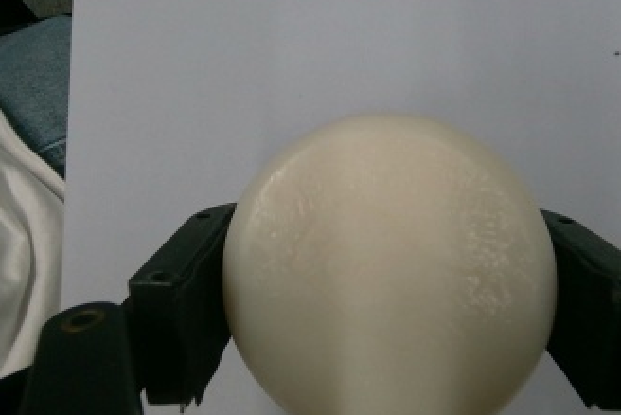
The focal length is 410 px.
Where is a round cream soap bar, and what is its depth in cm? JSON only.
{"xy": [390, 285], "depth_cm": 6.9}
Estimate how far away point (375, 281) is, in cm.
6.9
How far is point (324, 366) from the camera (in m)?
0.069
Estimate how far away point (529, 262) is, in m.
0.070
